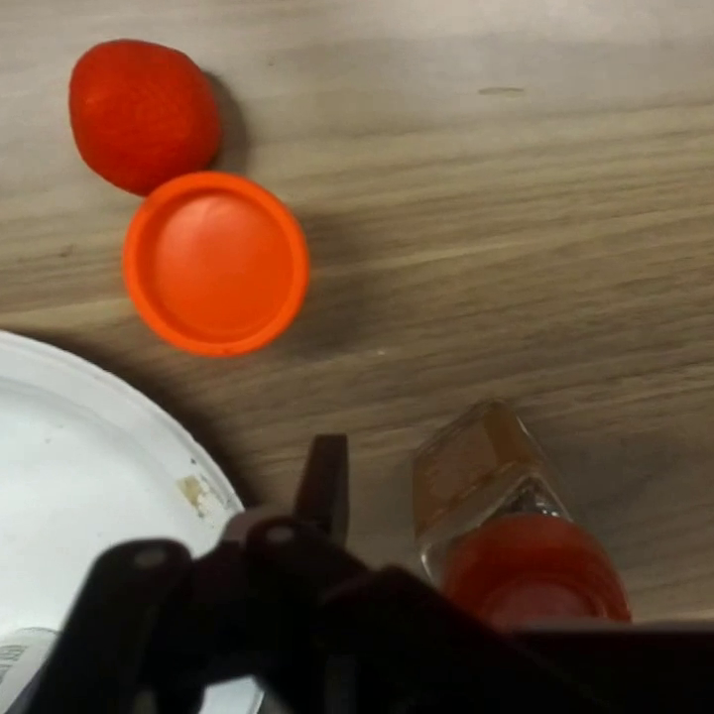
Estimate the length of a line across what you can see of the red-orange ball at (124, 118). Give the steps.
Physical size ≈ 4.2 cm
Endpoints: (75, 140), (208, 81)
Size in pixels = √((208 - 75)² + (140 - 81)²) = 145 px
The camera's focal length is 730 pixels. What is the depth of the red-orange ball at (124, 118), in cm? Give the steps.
Depth = focal length × physical size / size in pixels = 730 × 4.2 / 145 = 21.1 cm
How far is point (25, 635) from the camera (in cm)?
27.6
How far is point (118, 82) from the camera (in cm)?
19.8
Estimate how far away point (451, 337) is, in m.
0.261
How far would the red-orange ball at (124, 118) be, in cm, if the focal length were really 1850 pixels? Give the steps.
Depth = focal length × physical size / size in pixels = 1850 × 4.2 / 145 = 53.6 cm
